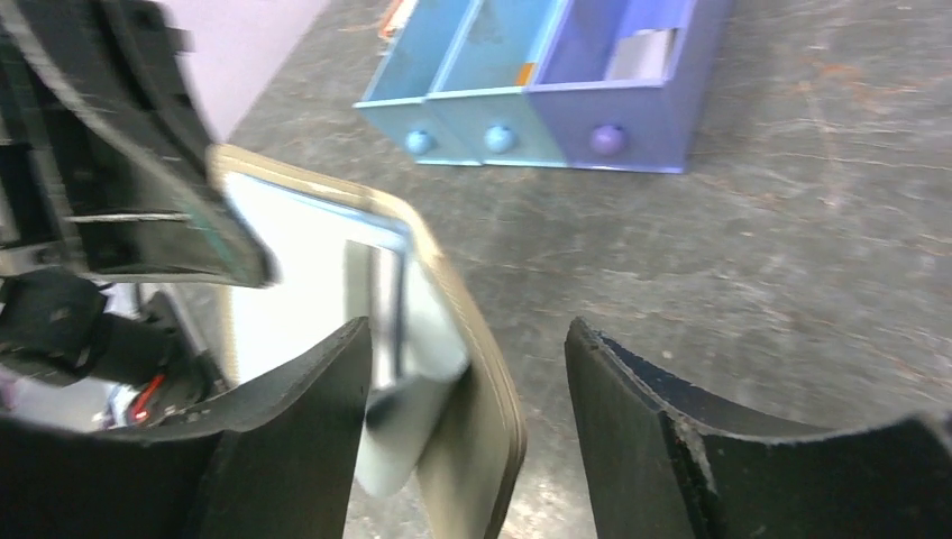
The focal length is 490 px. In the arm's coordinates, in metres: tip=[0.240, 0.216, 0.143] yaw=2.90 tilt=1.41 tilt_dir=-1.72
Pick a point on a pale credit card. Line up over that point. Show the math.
Pale credit card: at (419, 376)
Going straight down, the gripper lands at: (468, 325)
Error right in the picture ≈ -0.016 m
Error up in the picture ≈ -0.015 m
Picture right, in the arm's axes = (cos(yaw), sin(yaw)) = (cos(2.90), sin(2.90)) = (-0.971, 0.239)
Picture up, in the arm's axes = (-sin(yaw), cos(yaw)) = (-0.239, -0.971)
Move = error right × picture right + error up × picture up = -0.016 × (-0.971, 0.239) + (-0.015) × (-0.239, -0.971) = (0.019, 0.011) m
Target = tip + move = (0.240, 0.216) + (0.019, 0.011) = (0.259, 0.227) m
Distance to move = √(0.019² + 0.011²) = 0.022 m
Lined up already (within 0.02 m)? 0.022 ≥ 0.02, so no
